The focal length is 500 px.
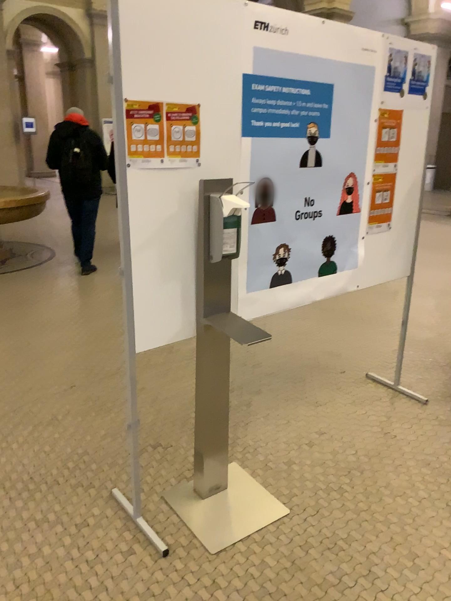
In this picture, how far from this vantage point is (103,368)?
330cm

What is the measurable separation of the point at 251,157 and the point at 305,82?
406mm

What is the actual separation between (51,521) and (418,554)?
1424 mm

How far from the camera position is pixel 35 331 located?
390cm

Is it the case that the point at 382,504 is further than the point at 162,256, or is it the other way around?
the point at 382,504

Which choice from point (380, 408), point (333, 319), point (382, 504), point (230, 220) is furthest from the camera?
point (333, 319)

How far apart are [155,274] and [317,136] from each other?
0.95m

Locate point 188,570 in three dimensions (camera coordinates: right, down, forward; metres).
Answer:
(-0.13, 0.99, 1.78)

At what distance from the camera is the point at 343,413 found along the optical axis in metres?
2.81

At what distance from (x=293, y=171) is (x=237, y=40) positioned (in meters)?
0.56

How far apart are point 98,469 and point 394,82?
230 centimetres

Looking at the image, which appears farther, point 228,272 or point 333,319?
point 333,319

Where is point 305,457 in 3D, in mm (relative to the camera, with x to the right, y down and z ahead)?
(392, 795, 2418)

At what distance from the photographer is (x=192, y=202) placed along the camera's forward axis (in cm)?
180

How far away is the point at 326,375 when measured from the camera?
10.7 ft

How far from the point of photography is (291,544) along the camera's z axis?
6.25 ft

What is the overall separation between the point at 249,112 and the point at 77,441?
1.77m

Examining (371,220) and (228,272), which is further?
(371,220)

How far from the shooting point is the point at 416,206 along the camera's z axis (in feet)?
9.27

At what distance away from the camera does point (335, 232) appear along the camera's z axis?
2367 mm

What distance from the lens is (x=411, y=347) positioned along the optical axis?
3.70m

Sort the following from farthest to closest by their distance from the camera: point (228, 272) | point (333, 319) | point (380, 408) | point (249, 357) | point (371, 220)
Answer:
1. point (333, 319)
2. point (249, 357)
3. point (380, 408)
4. point (371, 220)
5. point (228, 272)

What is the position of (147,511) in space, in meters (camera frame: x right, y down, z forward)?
(-0.32, 0.90, 2.06)
